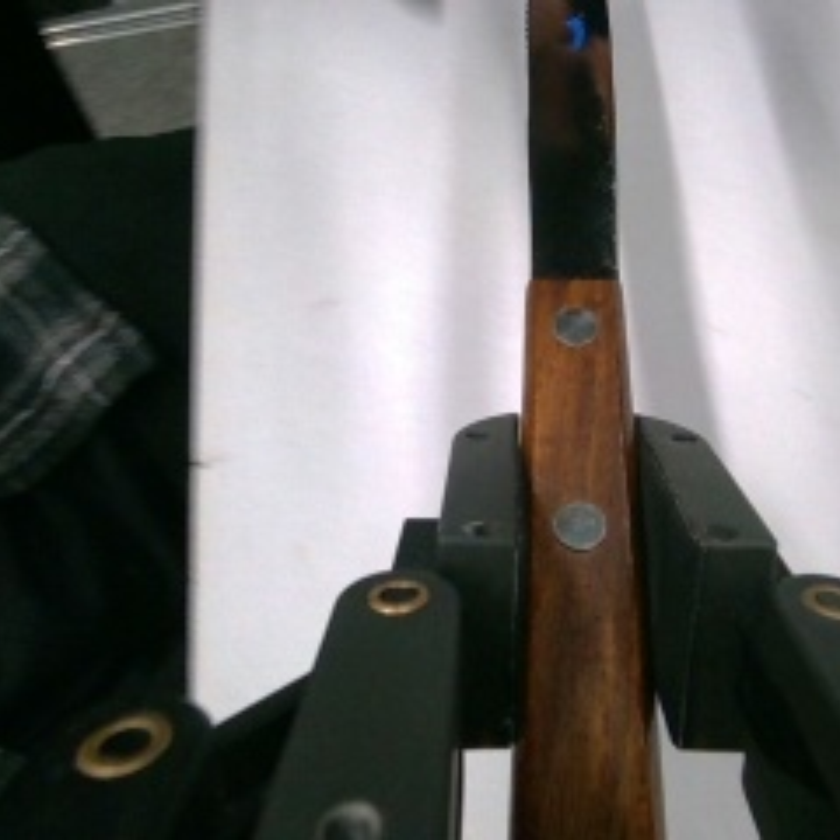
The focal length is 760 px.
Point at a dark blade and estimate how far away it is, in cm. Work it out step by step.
Position in the image: (572, 103)
Edges: (530, 140), (610, 140)
Apparent span = 610 - 530 = 80 px
True span ≈ 1.1 cm
Distance from the camera = focal length · true span / apparent span = 760 · 1.1 / 80 = 10.5 cm
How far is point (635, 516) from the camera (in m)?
0.085
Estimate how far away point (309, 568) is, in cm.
15.4
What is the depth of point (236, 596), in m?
0.153
